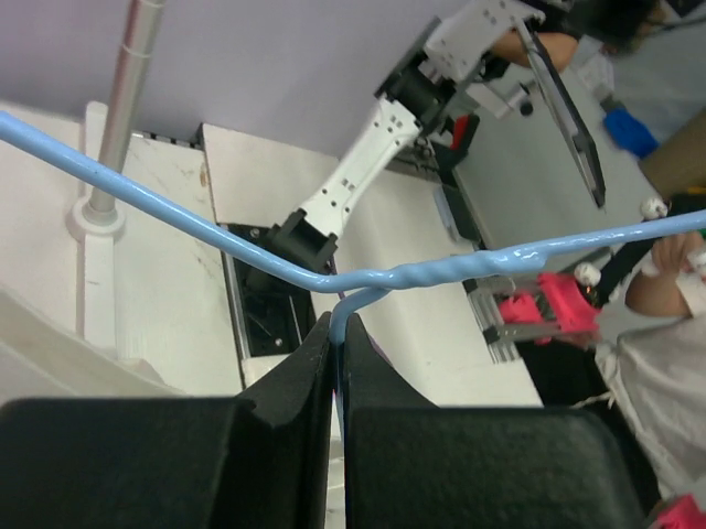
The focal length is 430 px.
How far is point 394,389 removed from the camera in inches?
3.24

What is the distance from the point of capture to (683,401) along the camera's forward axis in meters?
1.048

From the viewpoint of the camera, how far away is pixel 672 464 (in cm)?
106.4

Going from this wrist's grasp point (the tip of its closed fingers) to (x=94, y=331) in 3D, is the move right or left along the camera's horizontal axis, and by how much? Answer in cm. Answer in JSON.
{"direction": "left", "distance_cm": 26.5}

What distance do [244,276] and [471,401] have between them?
443 mm

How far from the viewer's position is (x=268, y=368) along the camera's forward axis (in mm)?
544

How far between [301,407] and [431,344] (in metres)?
0.710

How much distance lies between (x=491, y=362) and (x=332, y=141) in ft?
1.723

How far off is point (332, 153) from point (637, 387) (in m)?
1.016

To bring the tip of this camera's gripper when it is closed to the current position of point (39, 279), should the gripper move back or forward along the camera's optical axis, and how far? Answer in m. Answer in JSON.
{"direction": "forward", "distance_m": 0.303}

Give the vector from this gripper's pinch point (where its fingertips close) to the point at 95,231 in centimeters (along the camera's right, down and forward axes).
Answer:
(-29.4, -6.5, 33.8)

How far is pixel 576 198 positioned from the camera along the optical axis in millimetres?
2013

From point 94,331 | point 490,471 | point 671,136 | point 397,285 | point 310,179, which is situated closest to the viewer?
point 490,471

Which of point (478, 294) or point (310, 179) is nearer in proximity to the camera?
point (310, 179)

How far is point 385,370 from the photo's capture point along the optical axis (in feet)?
0.303

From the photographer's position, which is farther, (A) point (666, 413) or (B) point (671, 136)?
(B) point (671, 136)

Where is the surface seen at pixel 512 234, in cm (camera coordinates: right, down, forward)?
(81.3, -18.0, 229.0)

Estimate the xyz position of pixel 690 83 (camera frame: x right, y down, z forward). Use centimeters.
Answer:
(145.0, -81.1, 186.8)

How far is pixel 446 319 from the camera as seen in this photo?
2.690 feet

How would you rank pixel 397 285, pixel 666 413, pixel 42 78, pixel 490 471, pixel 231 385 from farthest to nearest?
1. pixel 666 413
2. pixel 42 78
3. pixel 231 385
4. pixel 397 285
5. pixel 490 471

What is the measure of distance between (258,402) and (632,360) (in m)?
1.360

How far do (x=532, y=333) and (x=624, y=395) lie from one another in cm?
45.4

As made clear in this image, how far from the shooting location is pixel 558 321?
102.5cm

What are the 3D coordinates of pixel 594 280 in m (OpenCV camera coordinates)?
(0.564, 0.030, 1.029)

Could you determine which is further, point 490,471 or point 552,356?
point 552,356

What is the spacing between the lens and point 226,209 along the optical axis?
2.101 ft

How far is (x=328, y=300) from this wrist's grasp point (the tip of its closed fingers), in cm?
52.2
